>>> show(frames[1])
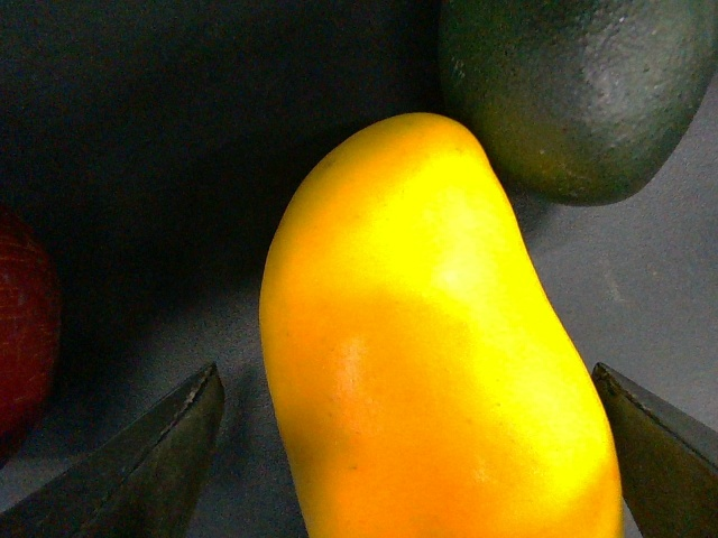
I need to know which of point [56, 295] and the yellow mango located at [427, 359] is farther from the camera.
The more distant is point [56, 295].
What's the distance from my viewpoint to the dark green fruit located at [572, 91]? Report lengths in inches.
Roughly 3.2 inches.
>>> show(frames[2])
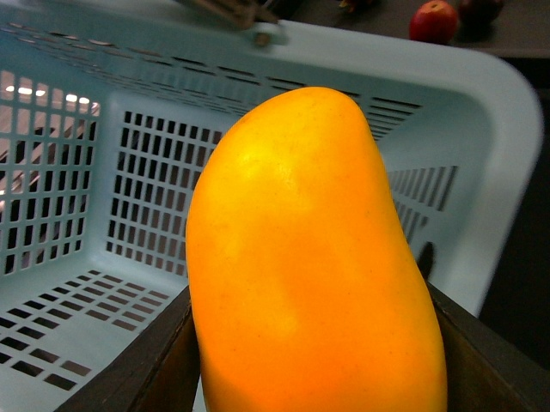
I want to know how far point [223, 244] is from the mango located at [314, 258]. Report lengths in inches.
About 0.7 inches.
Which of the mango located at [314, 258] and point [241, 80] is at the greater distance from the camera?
point [241, 80]
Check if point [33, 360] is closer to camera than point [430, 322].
no
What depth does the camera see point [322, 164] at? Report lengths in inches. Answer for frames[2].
Maybe 2.8 inches.
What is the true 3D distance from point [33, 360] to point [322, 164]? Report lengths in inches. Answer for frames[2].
~12.0 inches
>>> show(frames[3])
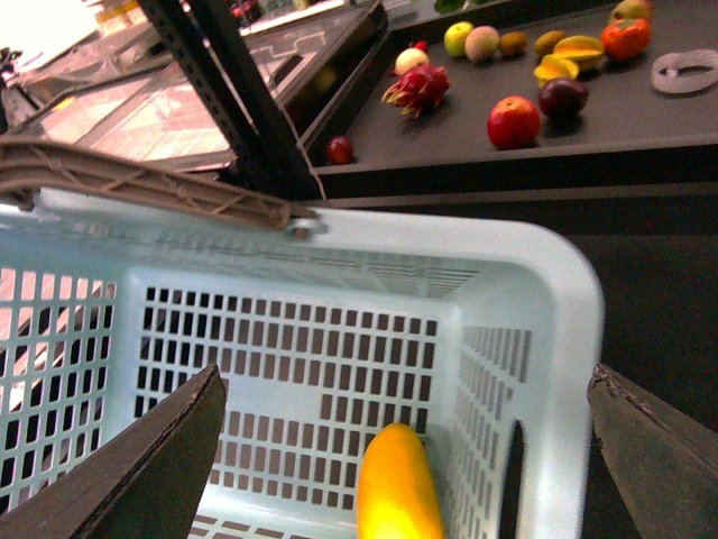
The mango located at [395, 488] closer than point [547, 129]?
yes
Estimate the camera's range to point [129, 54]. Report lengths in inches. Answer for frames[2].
Roughly 8.1 inches.
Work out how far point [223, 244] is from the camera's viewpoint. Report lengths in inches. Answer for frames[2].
Depth: 2.8 inches.
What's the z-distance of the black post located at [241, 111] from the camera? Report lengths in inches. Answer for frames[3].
31.3 inches from the camera.
